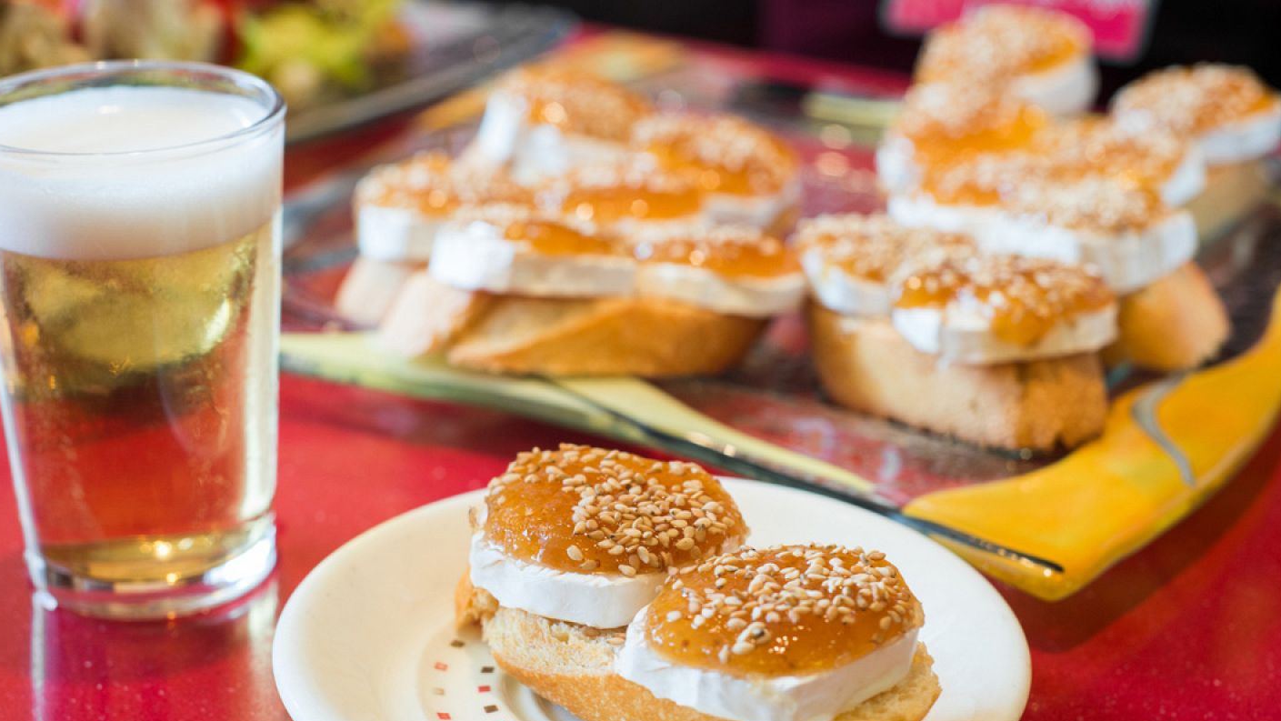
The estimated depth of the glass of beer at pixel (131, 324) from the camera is forty-six centimetres.
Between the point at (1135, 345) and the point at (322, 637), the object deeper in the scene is the point at (1135, 345).
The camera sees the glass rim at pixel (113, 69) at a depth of forty-nine centimetres.
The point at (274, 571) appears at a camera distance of fifty-one centimetres.
